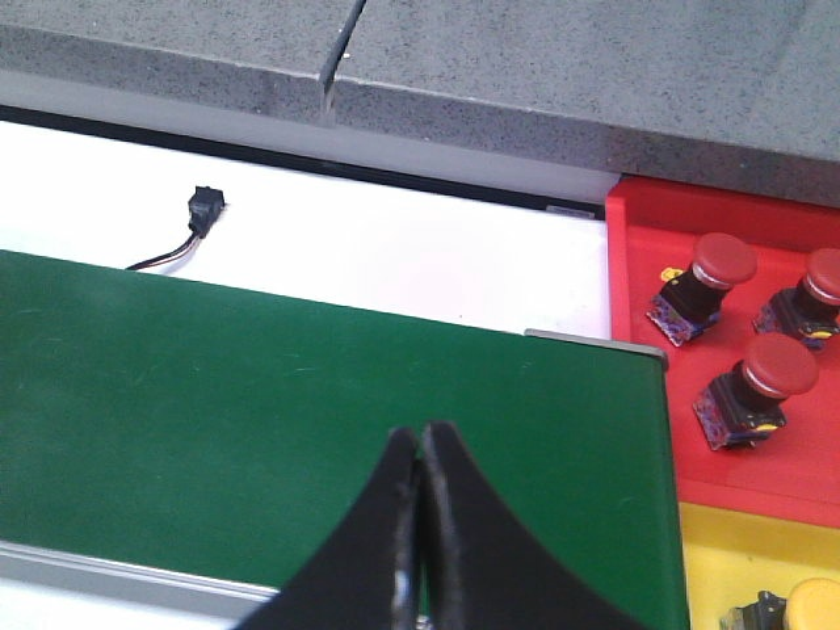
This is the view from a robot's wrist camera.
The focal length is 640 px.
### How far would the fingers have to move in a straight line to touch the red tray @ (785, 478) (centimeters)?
about 35.2 cm

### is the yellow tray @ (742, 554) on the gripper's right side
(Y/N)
Y

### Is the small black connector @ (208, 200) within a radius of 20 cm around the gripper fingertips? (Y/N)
N

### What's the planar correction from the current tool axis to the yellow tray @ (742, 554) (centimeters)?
right by 17.3 cm / down by 18.4 cm

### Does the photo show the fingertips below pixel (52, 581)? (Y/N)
N

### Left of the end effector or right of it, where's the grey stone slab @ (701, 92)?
right

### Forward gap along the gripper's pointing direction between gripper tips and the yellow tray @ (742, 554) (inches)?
about 7.4 in

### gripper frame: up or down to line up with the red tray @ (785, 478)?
down

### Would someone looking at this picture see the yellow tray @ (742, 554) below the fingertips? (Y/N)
Y

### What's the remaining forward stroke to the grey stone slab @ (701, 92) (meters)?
about 0.392 m

